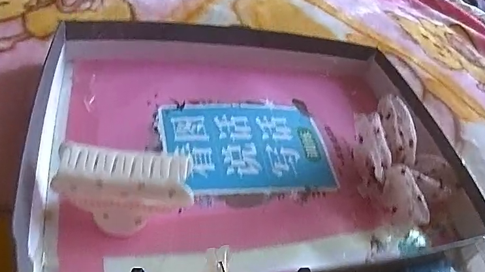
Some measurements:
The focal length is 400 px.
Prompt: Please estimate the real-world length of the white comb near x=122, y=188, taking its longest visible dimension.
Response: The longest measurement of the white comb near x=122, y=188 is around 0.075 m.

Prompt: Quick check: width of the white comb near x=122, y=188?
Response: The white comb near x=122, y=188 is roughly 0.048 m across.

